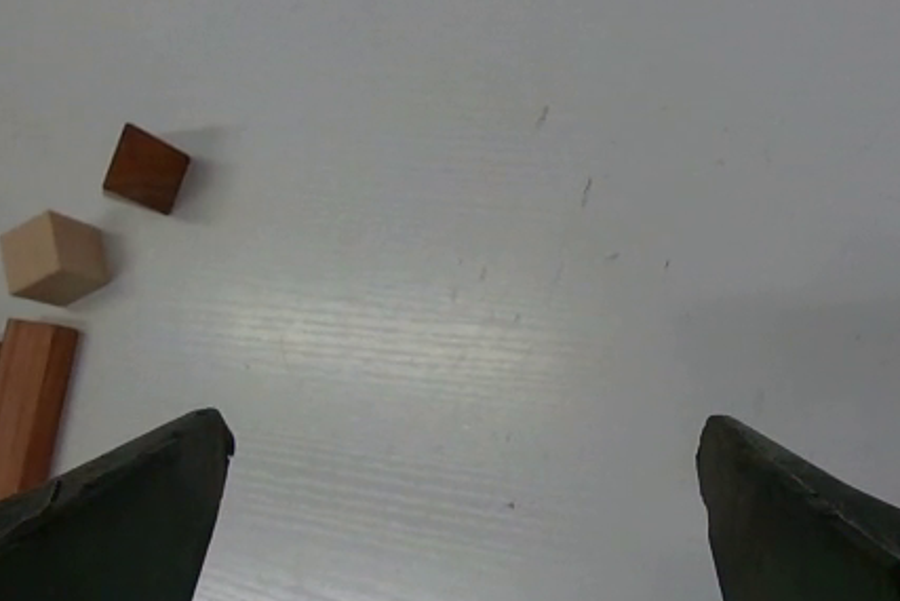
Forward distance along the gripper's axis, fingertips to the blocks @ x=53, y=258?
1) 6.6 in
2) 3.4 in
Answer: 1
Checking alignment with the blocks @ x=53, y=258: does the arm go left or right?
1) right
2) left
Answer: 2
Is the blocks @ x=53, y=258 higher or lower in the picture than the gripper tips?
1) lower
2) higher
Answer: 2
